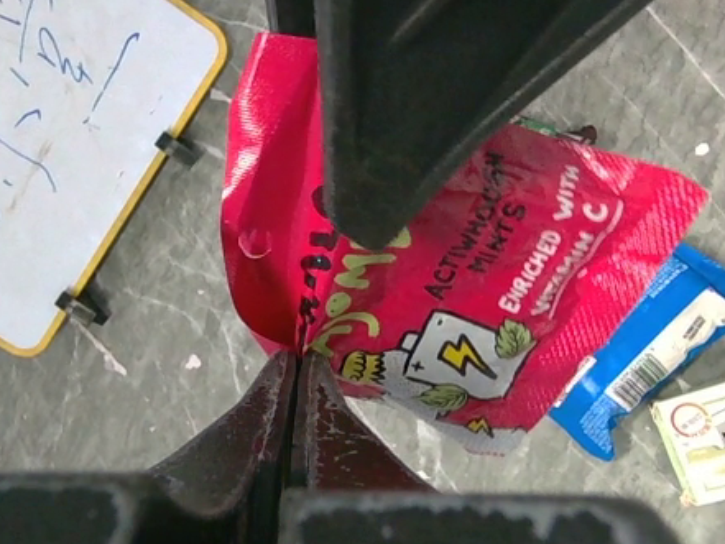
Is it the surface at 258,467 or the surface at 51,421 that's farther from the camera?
From the camera's viewpoint, the farther of the surface at 258,467 and the surface at 51,421 is the surface at 51,421.
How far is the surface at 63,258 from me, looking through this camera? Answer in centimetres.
From the look of it, the surface at 63,258 is 48.5 cm from the camera.
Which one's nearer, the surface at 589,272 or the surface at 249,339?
From the camera's viewpoint, the closer of the surface at 589,272 and the surface at 249,339 is the surface at 589,272.
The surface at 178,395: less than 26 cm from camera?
No.
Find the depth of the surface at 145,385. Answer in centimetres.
The range from the camera to the surface at 145,385 is 49.2 cm.
